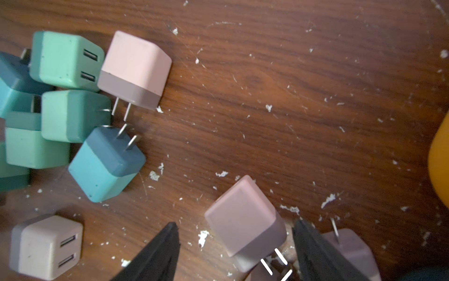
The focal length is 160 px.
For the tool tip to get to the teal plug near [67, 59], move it 14.8 centimetres to the left, 8.6 centimetres up and 9.3 centimetres forward.
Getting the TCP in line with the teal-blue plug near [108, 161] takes 10.3 centimetres to the left and 1.6 centimetres up.
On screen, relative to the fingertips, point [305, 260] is lower.
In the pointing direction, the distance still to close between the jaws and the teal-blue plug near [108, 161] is 4.6 centimetres.
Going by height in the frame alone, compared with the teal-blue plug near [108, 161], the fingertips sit lower.
